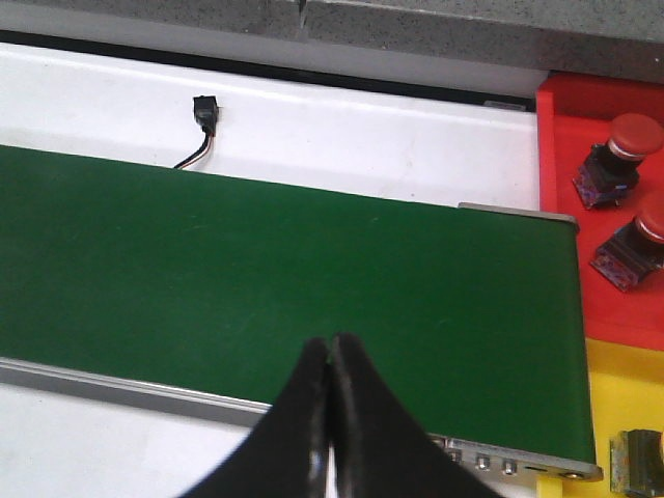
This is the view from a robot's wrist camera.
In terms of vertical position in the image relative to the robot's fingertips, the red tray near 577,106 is further up.
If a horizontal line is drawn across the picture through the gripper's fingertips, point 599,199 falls above it.
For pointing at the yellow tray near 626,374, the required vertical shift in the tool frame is down.
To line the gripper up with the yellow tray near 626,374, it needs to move 193 mm to the right.
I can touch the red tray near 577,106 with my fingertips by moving 216 mm to the right, 19 mm up and 376 mm forward.
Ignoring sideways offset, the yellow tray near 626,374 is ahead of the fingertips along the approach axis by 193 mm.
